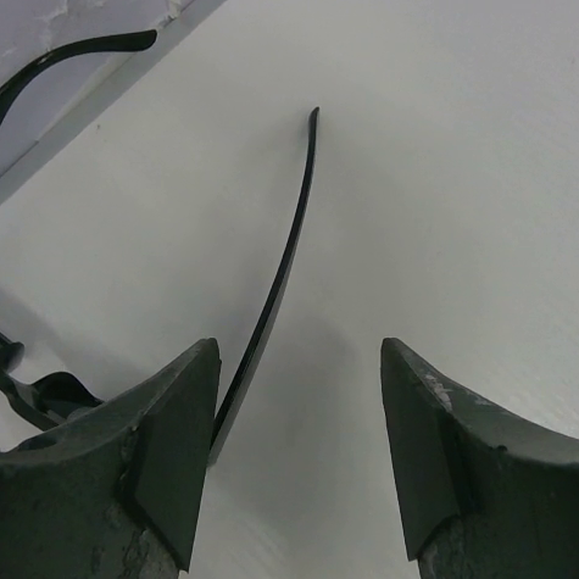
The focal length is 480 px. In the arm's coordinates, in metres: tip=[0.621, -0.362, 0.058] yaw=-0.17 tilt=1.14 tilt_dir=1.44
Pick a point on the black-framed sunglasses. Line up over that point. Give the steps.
Black-framed sunglasses: at (283, 268)
Where the gripper would land: (306, 357)
Error right in the picture ≈ -0.009 m
Error up in the picture ≈ 0.034 m
Picture right, in the arm's axes = (cos(yaw), sin(yaw)) = (cos(-0.17), sin(-0.17)) = (0.986, -0.169)
Picture up, in the arm's axes = (-sin(yaw), cos(yaw)) = (0.169, 0.986)
Move = error right * picture right + error up * picture up = -0.009 * (0.986, -0.169) + 0.034 * (0.169, 0.986) = (-0.003, 0.035) m
Goal = tip + move = (0.621, -0.362) + (-0.003, 0.035) = (0.618, -0.327) m
Length of the move = sqrt((-0.003)^2 + 0.035^2) = 0.035 m
Lined up already (within 0.02 m)? 0.035 >= 0.02, so no
